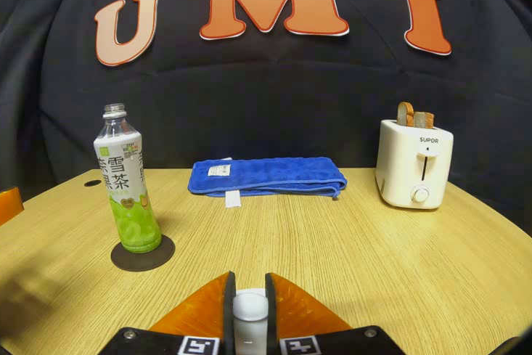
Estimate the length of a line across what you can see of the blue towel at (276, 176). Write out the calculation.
Actual span ~ 38.7 cm
Opposite edges: (191, 175), (344, 177)
Span in the image = sqrt((344 - 191)**2 + (177 - 175)**2) = 153 px
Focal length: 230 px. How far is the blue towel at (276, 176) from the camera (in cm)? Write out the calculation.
Distance from the camera = focal length * actual span / span in the image = 230 * 38.7 / 153 = 58.2 cm
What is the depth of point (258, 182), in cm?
53.7
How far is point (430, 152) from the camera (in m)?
0.317
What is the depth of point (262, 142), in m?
0.647
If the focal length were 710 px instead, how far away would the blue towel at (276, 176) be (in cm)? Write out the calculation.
Distance from the camera = focal length * actual span / span in the image = 710 * 38.7 / 153 = 179.6 cm
